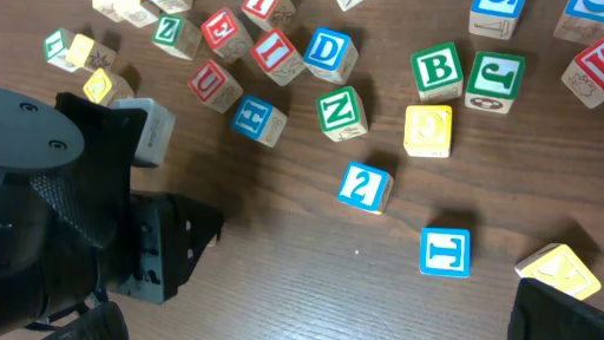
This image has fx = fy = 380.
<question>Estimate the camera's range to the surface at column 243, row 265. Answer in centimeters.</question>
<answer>Roughly 32.6 cm from the viewpoint.</answer>
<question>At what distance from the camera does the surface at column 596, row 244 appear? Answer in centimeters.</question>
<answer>Approximately 23.9 cm.</answer>
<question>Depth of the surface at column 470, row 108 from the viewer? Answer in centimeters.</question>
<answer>The depth is 28.1 cm.</answer>
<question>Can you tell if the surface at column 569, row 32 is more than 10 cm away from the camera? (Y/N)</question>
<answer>Y</answer>
